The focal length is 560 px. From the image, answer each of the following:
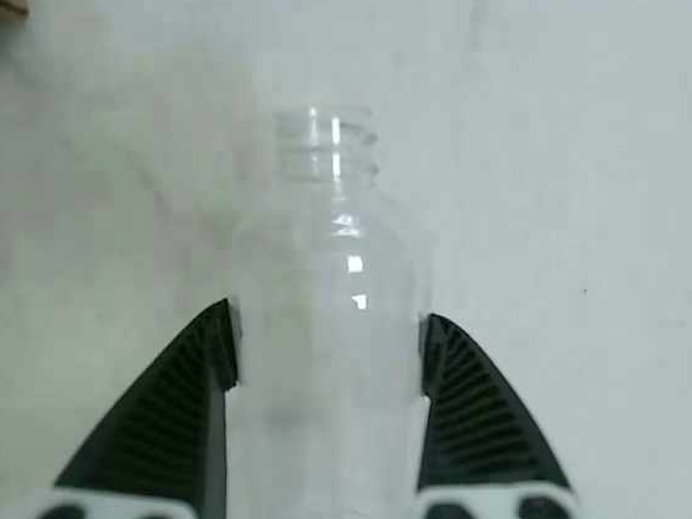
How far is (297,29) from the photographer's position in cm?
16.5

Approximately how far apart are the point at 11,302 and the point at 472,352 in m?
0.14

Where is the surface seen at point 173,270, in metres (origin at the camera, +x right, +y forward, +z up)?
(-0.053, 0.171, -0.003)

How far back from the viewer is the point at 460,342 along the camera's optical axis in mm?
120

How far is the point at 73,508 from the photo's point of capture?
0.07 metres

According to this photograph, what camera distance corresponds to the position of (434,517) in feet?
0.25

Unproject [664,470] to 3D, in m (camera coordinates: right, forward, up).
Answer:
(0.110, 0.192, -0.073)

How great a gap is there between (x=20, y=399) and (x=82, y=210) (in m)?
0.06

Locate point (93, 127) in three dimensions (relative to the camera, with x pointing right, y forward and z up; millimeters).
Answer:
(-74, 164, 38)

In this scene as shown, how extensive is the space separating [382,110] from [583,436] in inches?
5.00

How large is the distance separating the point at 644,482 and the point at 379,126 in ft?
0.50

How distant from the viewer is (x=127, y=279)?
0.558ft

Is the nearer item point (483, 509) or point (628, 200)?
point (483, 509)

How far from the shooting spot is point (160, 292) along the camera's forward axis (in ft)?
0.56

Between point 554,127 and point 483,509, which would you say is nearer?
point 483,509

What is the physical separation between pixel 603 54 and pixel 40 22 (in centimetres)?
16.8

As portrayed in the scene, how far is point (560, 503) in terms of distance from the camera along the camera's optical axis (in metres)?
0.08

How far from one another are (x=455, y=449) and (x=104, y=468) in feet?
0.18

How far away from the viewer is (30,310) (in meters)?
0.17

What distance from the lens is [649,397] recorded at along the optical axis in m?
0.19
